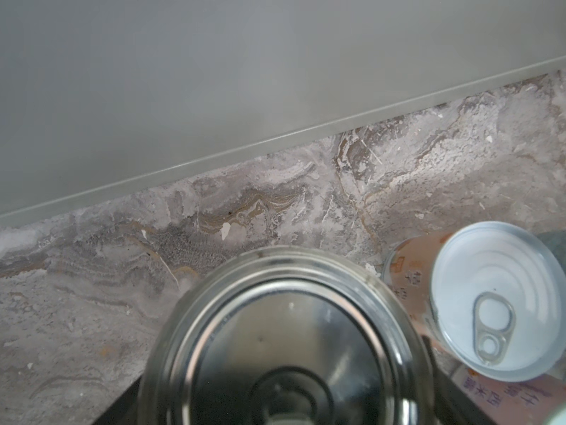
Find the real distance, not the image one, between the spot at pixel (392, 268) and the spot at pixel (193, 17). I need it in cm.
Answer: Just about 17.1 centimeters.
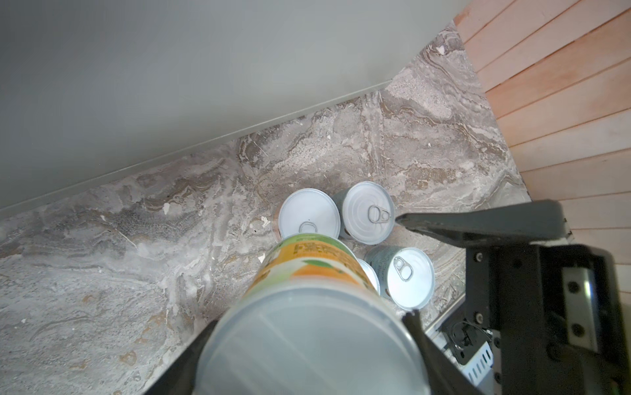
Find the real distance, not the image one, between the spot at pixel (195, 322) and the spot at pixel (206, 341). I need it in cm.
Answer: Just about 22.2 centimeters.
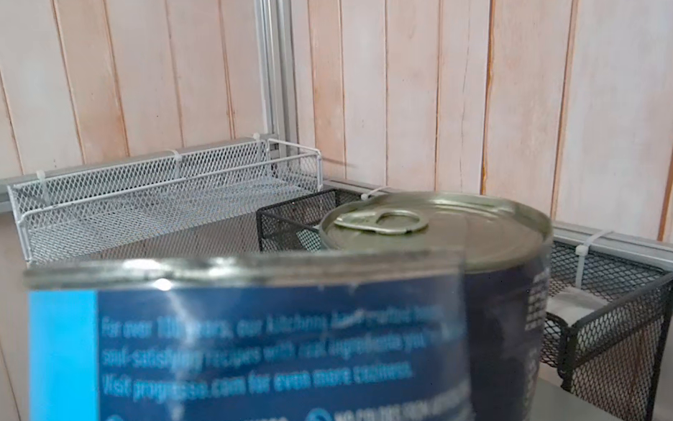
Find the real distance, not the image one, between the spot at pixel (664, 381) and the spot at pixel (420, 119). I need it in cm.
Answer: Just about 28.4 centimeters.
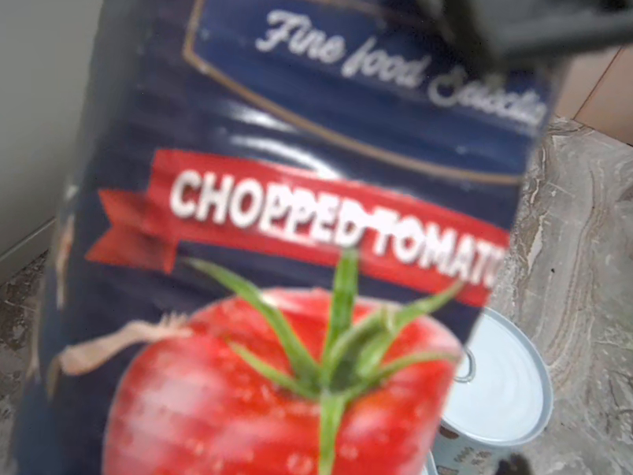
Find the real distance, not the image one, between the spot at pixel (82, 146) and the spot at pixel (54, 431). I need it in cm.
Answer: Just about 3.5 centimeters.
